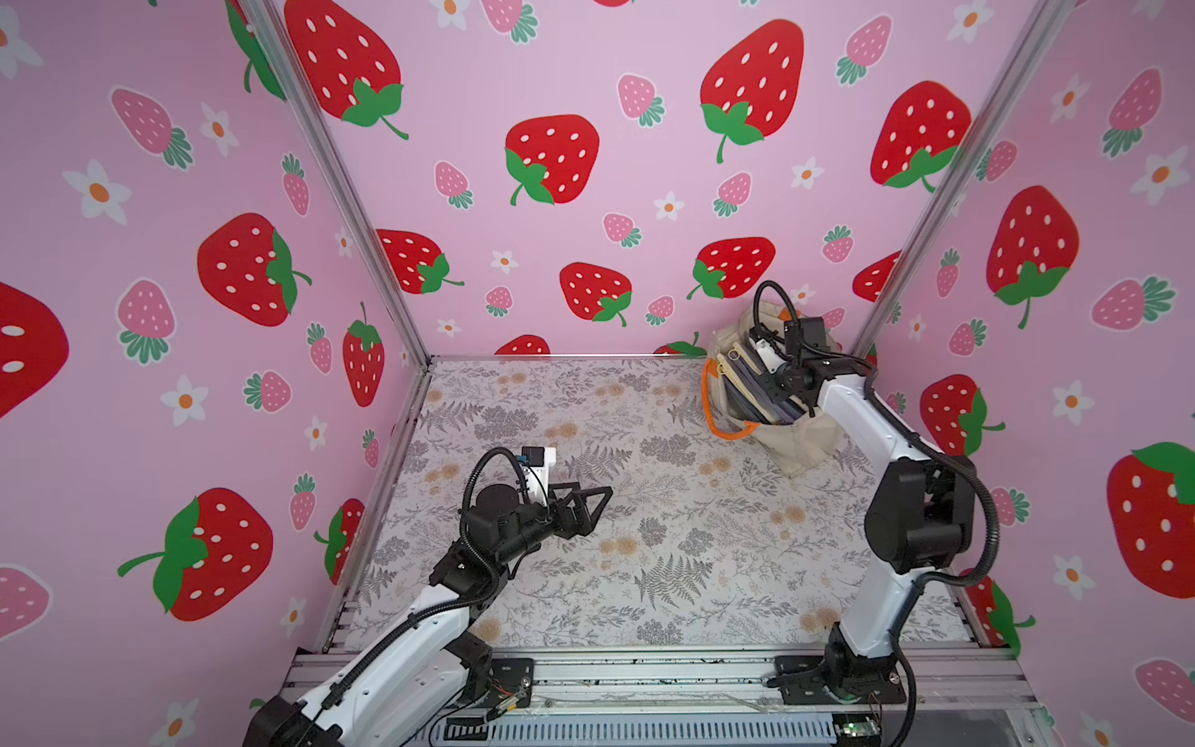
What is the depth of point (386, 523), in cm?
94.5
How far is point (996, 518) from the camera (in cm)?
42.2
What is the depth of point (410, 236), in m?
0.99
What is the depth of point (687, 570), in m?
0.88
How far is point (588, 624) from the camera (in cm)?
81.8
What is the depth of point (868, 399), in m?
0.61
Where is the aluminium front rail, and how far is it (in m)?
(949, 699), 0.745 m
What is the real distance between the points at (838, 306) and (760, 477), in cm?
50.1
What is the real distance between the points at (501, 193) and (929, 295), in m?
0.93
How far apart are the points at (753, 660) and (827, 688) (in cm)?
11.7
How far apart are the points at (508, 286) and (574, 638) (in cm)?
78.4
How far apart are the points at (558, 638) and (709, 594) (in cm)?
28.8
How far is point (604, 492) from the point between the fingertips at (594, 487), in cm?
5.4
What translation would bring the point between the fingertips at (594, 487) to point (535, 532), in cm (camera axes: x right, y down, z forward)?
-8.2, 4.9, -9.8
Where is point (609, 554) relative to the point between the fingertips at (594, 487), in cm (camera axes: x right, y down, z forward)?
2.5, 15.7, 12.6
